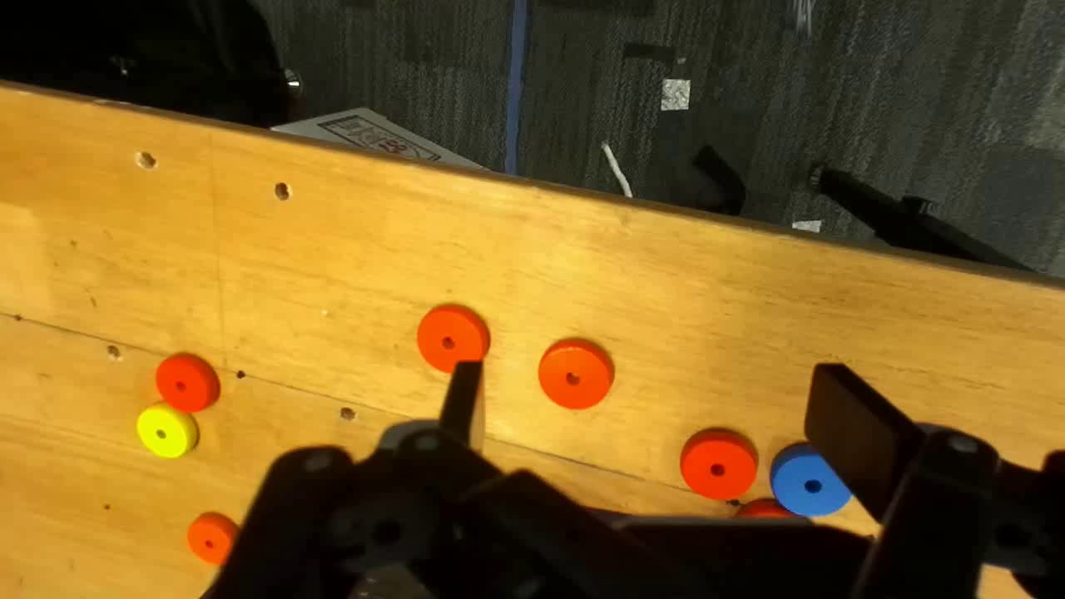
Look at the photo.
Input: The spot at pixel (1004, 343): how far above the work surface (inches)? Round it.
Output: Its height is 0 inches.
